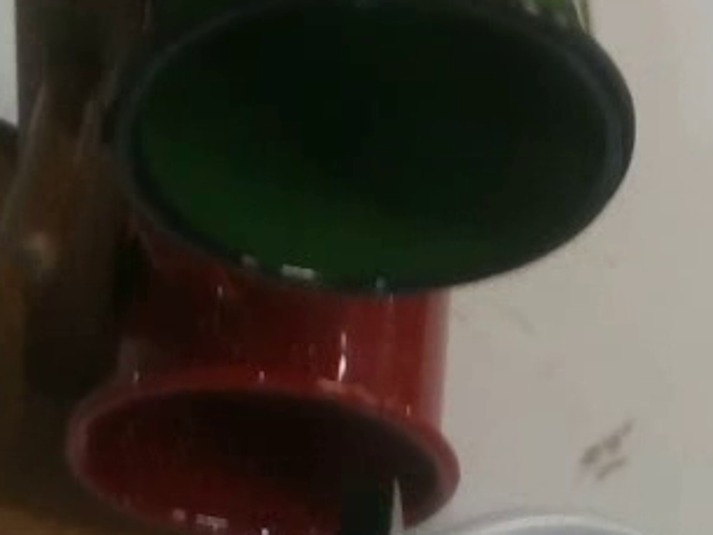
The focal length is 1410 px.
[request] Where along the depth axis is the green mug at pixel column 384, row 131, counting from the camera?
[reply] 29.7 cm
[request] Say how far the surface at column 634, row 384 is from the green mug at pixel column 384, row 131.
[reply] 23.2 cm
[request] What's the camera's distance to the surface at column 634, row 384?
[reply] 49.7 cm
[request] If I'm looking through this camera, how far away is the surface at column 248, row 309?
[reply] 33.1 cm
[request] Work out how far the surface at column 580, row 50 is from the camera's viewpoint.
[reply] 21.9 cm
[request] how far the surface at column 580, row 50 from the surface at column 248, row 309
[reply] 13.4 cm
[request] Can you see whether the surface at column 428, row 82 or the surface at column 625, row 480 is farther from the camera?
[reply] The surface at column 625, row 480
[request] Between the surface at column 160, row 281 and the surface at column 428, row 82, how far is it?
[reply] 8.5 cm
